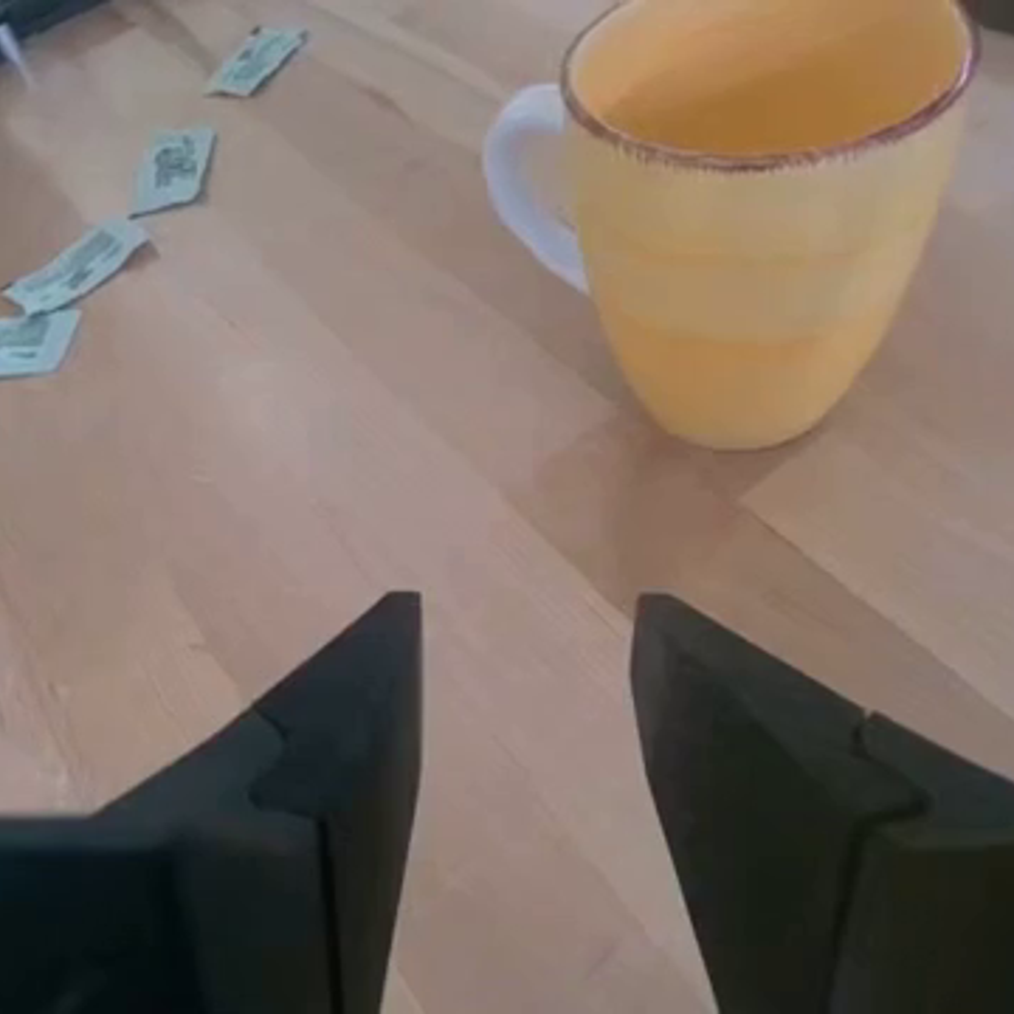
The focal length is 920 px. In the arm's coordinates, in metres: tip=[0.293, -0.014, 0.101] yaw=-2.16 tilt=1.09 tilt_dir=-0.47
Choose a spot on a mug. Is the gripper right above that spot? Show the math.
Mug: pixel (753, 198)
Going straight down, the gripper lands at: (614, 937)
Error right in the image ≈ 0.048 m
Error up in the image ≈ 0.108 m
Image right, in the arm's axes = (cos(yaw), sin(yaw)) = (cos(-2.16), sin(-2.16)) = (-0.556, -0.831)
Image up, in the arm's axes = (-sin(yaw), cos(yaw)) = (0.831, -0.556)
Move = error right × image right + error up × image up = 0.048 × (-0.556, -0.831) + 0.108 × (0.831, -0.556) = (0.063, -0.100) m
Target = tip + move = (0.293, -0.014) + (0.063, -0.100) = (0.356, -0.114) m
Length of the move = √(0.063² + (-0.100)²) = 0.118 m
Lined up (within 0.02 m)? 0.118 ≥ 0.02, so no
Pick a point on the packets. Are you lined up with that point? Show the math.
Packets: pixel (1, 345)
Going straight down, the gripper lands at: (614, 937)
Error right in the image ≈ -0.213 m
Error up in the image ≈ 0.227 m
Image right, in the arm's axes = (cos(yaw), sin(yaw)) = (cos(-2.16), sin(-2.16)) = (-0.556, -0.831)
Image up, in the arm's axes = (-sin(yaw), cos(yaw)) = (0.831, -0.556)
Move = error right × image right + error up × image up = -0.213 × (-0.556, -0.831) + 0.227 × (0.831, -0.556) = (0.307, 0.051) m
Target = tip + move = (0.293, -0.014) + (0.307, 0.051) = (0.600, 0.037) m
Length of the move = √(0.307² + 0.051²) = 0.311 m
Lined up (within 0.02 m)? 0.311 ≥ 0.02, so no
